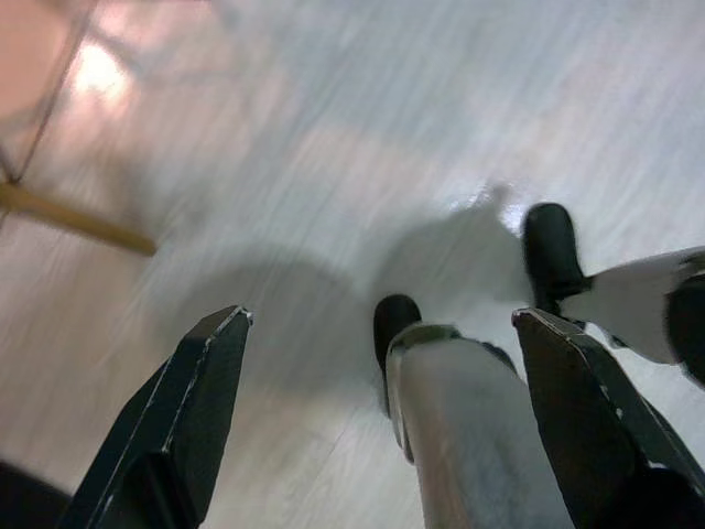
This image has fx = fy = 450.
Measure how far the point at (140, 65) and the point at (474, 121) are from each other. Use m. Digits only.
0.462
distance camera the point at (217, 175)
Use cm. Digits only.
61.8
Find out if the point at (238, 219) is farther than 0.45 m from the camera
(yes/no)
yes
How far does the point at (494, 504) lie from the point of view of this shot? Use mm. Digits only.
134
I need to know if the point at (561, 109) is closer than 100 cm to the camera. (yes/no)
yes
